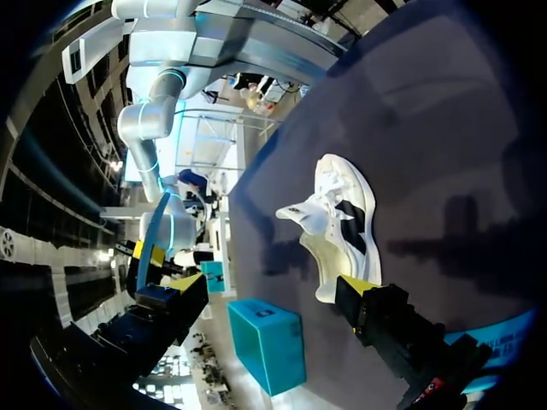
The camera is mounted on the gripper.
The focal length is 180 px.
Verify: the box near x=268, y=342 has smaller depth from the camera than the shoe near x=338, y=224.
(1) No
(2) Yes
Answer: (1)
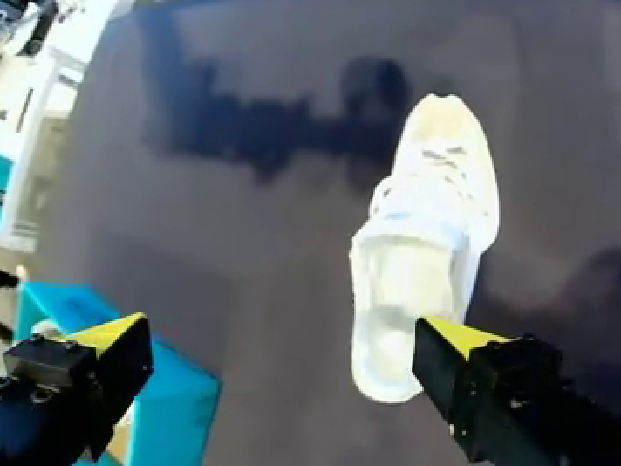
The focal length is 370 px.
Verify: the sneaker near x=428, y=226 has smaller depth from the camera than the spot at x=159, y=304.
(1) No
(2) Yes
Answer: (2)
